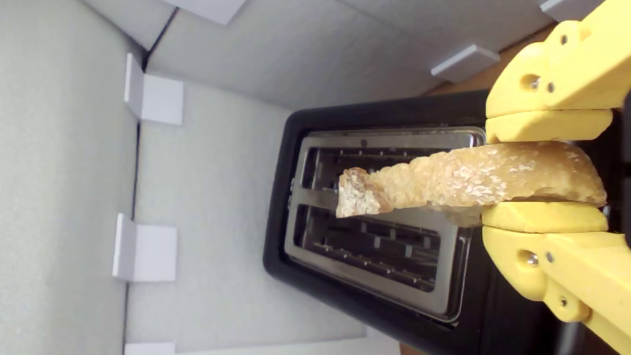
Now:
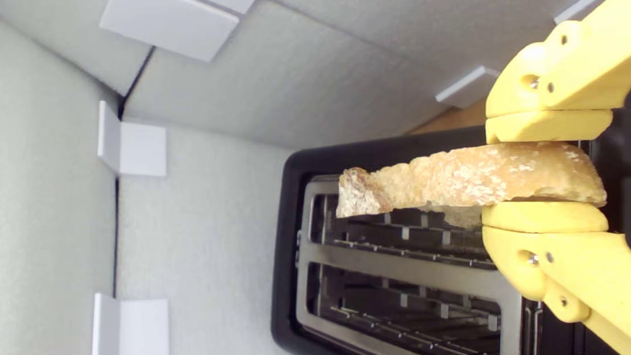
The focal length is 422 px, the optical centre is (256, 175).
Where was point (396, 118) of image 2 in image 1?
[393, 88]
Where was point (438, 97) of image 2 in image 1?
[432, 71]
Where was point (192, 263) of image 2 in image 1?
[200, 201]
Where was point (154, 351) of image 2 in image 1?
[164, 268]
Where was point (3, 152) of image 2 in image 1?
[51, 90]
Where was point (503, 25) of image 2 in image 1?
[491, 8]
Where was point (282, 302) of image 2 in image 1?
[274, 237]
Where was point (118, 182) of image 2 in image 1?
[139, 126]
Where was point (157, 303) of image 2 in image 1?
[168, 229]
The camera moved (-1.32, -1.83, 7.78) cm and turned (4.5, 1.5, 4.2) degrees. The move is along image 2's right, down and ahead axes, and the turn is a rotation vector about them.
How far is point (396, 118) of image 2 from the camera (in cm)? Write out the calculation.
Match in image 1: (393, 88)
Lens distortion: small
With the camera's turn undone = (393, 88) rotated by (-4.5, -1.5, -4.2) degrees = (374, 113)
Shift in x = 374 - 396 = -22 px
Pixels from centre = 374 - 256 = 118 px
Depth = (focal length * move right - pixels from centre * move ahead) / shift = (422 * (-1.32) - 118 * 7.78) / (-22) = (-557.04 - 918.04) / (-22) = -1475.08 / (-22) = 67.0 cm
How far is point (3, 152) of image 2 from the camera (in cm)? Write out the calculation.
Match in image 1: (51, 90)
Lens distortion: small
With the camera's turn undone = (51, 90) rotated by (-4.5, -1.5, -4.2) degrees = (35, 139)
Shift in x = 35 - 3 = 32 px
Pixels from centre = 35 - 256 = -221 px
Depth = (focal length * move right - pixels from centre * move ahead) / shift = (422 * (-1.32) - (-221) * 7.78) / 32 = (-557.04 - (-1719.38)) / 32 = 1162.34 / 32 = 36.3 cm
